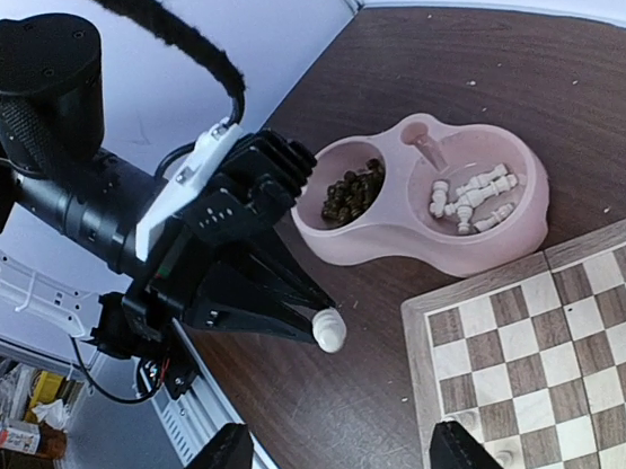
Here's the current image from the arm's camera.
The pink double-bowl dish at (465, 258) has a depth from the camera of 328 millimetres.
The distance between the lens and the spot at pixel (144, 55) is 577 millimetres.
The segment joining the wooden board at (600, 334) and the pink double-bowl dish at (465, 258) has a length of 140 millimetres.
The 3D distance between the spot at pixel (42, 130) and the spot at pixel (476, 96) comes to 470 millimetres.
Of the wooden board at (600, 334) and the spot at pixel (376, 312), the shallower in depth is the wooden board at (600, 334).
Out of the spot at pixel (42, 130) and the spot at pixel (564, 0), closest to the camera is the spot at pixel (42, 130).
